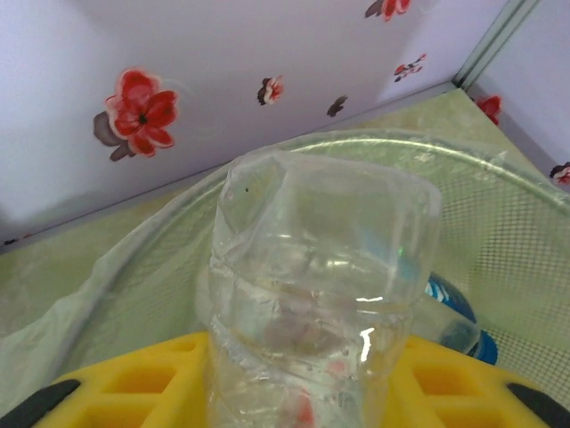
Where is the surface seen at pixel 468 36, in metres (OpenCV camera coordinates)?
(0.301, -0.292, 0.570)

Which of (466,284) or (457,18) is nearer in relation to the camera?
(466,284)

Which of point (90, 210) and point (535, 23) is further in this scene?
point (535, 23)

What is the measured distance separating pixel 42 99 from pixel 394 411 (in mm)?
342

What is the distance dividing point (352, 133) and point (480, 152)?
0.063 m

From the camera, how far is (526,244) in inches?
7.25

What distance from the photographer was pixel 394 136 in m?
0.167

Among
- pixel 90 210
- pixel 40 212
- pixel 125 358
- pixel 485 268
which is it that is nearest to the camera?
pixel 125 358

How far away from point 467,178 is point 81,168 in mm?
367

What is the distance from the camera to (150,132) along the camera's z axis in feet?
1.251

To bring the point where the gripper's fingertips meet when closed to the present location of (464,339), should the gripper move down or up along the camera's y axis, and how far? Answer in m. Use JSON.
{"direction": "down", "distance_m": 0.041}

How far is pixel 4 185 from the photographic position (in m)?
0.337

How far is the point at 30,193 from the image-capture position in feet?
1.183

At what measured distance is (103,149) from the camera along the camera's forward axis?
0.366 metres

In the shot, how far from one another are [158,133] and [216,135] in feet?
0.258

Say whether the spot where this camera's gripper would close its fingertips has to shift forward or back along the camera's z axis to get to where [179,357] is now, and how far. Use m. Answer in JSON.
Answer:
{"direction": "back", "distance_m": 0.023}

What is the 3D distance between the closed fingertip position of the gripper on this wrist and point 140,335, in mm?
65

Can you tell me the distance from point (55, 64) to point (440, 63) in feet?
1.874

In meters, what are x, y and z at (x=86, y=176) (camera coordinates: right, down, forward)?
(-0.220, -0.041, 0.385)

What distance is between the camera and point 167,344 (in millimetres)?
79

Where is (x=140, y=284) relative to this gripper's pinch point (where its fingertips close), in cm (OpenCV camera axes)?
(-5.3, -0.4, 3.0)

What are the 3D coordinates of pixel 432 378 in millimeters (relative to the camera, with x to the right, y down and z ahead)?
(30, 33, 70)

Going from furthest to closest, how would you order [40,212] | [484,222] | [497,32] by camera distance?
[497,32]
[40,212]
[484,222]

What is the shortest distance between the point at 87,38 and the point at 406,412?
12.65 inches

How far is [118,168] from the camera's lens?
1.313 ft

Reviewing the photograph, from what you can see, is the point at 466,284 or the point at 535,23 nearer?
the point at 466,284

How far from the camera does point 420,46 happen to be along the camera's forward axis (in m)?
0.525
